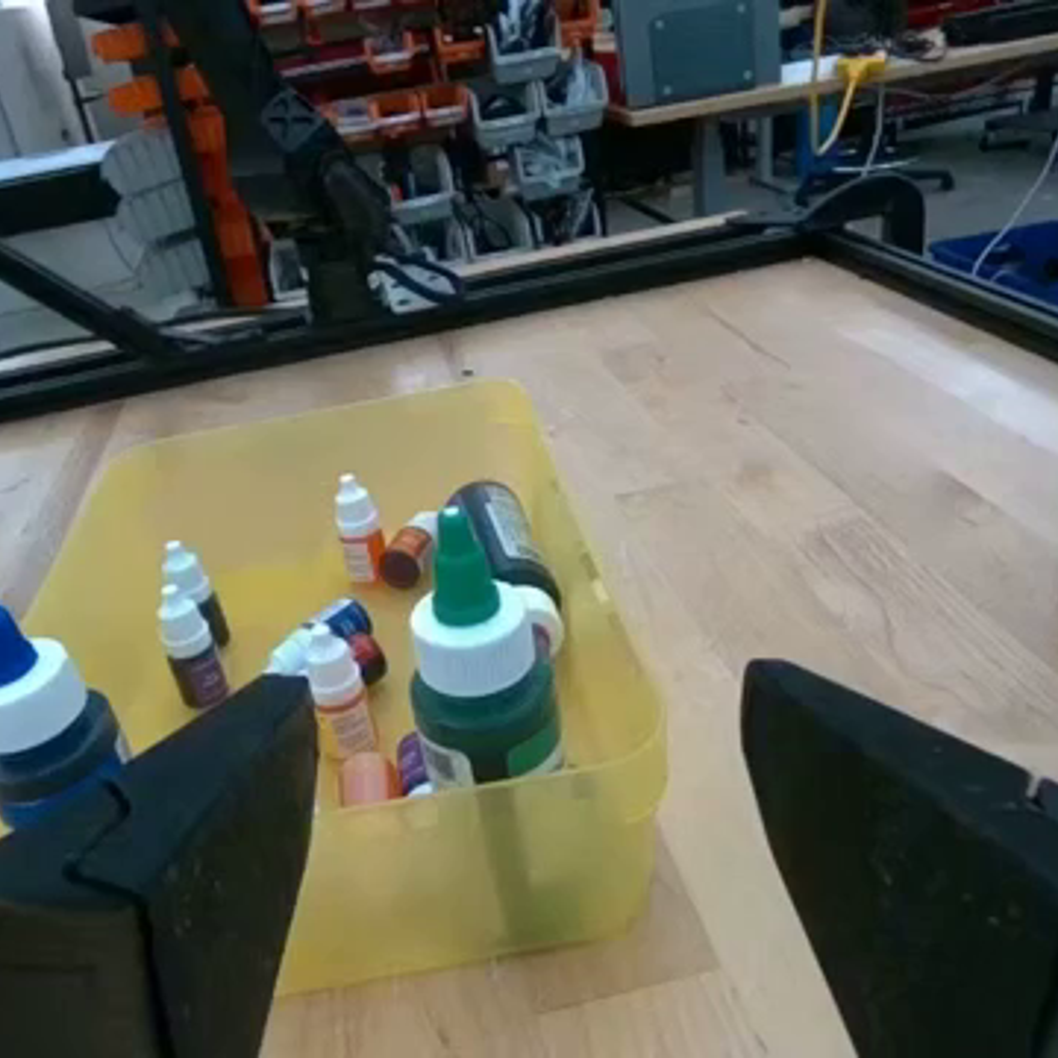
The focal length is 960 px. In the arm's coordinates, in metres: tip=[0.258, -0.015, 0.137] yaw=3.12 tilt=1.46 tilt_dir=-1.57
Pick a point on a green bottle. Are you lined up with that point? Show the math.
Green bottle: at (474, 697)
Where the gripper would land if lowered vertically: below the image
Gap right in the image ≈ -0.012 m
Gap up in the image ≈ 0.067 m
Image right, in the arm's axes = (cos(yaw), sin(yaw)) = (cos(3.12), sin(3.12)) = (-1.000, 0.022)
Image up, in the arm's axes = (-sin(yaw), cos(yaw)) = (-0.022, -1.000)
Move = gap right · image right + gap up · image up = -0.012 · (-1.000, 0.022) + 0.067 · (-0.022, -1.000) = (0.011, -0.067) m
Target = tip + move = (0.258, -0.015) + (0.011, -0.067) = (0.269, -0.082) m
Distance to move = √(0.011² + (-0.067)²) = 0.068 m
Lined up (within 0.02 m)? 0.068 ≥ 0.02, so no
